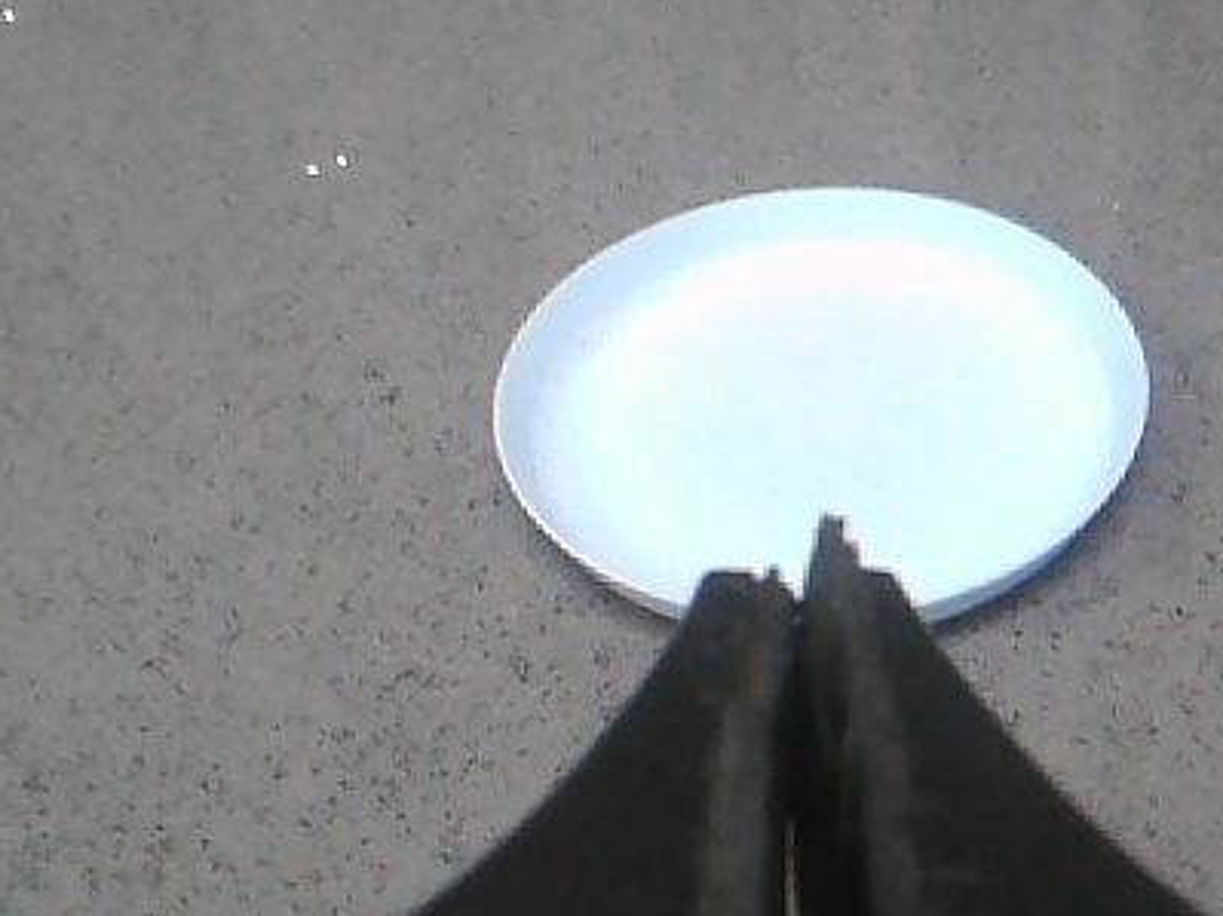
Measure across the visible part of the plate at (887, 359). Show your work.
Actual size ≈ 18.2 cm
Edge pixels: (494, 399), (1147, 407)
Size in pixels = sqrt((1147 - 494)^2 + (407 - 399)^2) = 653 px
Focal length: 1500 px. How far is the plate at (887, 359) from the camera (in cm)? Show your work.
Distance from the camera = focal length * actual size / size in pixels = 1500 * 18.2 / 653 = 41.8 cm
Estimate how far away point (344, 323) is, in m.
0.49
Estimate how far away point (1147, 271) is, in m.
0.49
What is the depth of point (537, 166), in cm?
55.9
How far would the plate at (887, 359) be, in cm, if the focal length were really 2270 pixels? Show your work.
Distance from the camera = focal length * actual size / size in pixels = 2270 * 18.2 / 653 = 63.3 cm
